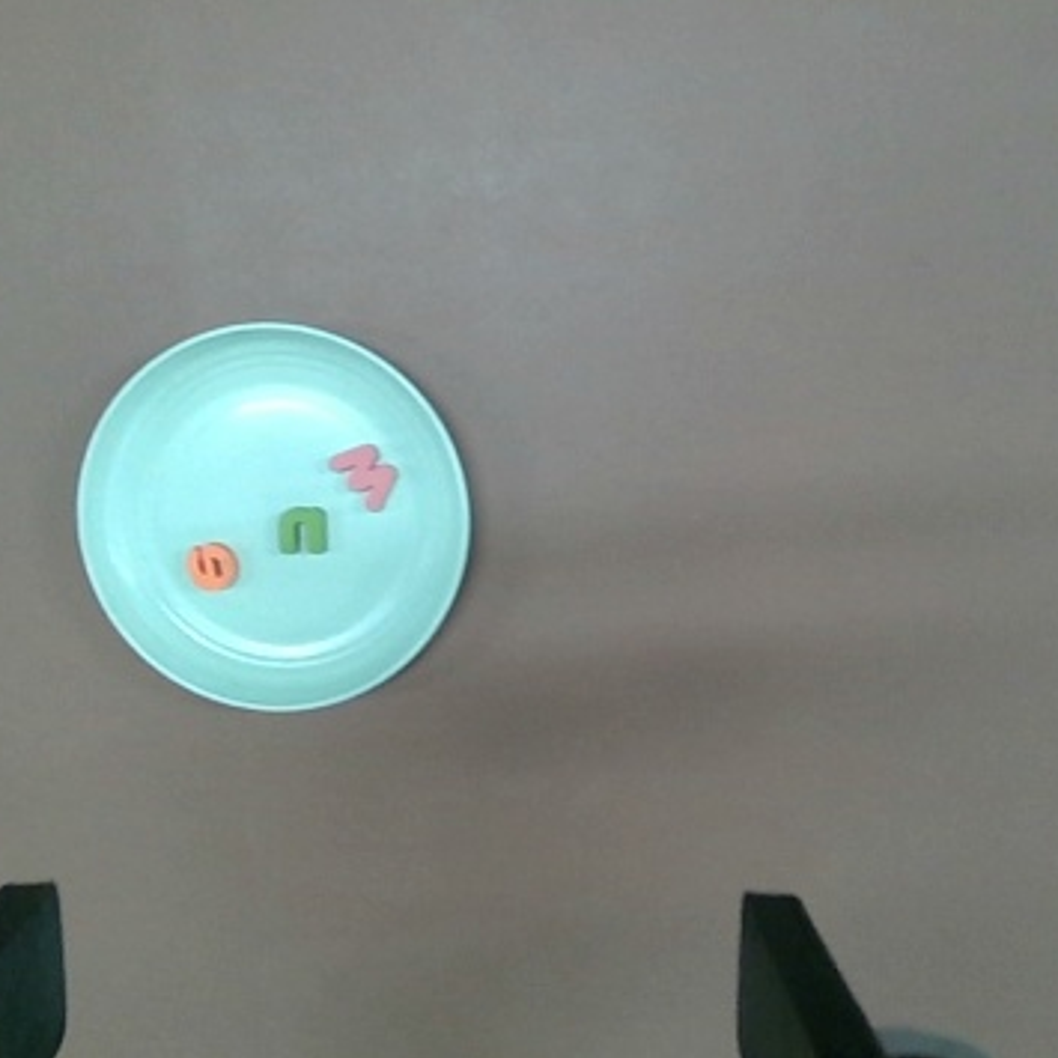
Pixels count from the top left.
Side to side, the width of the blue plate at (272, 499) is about 19.9 centimeters.
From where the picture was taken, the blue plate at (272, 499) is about 60.1 centimeters away.
